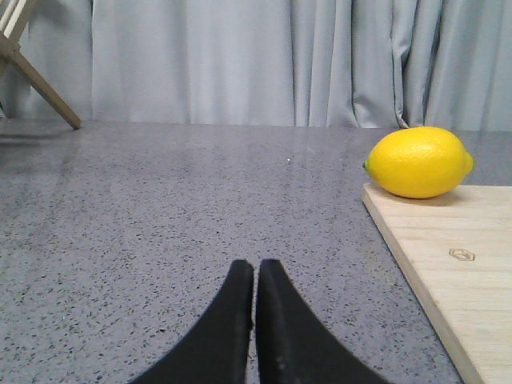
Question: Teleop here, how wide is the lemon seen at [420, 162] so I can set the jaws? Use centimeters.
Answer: Best guess: 7.3 cm.

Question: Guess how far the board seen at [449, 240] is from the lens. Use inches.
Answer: Estimated at 12.0 in.

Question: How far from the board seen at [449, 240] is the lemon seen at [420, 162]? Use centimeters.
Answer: My estimate is 7.3 cm.

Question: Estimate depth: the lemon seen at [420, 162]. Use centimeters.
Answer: It's roughly 34.3 cm from the lens.

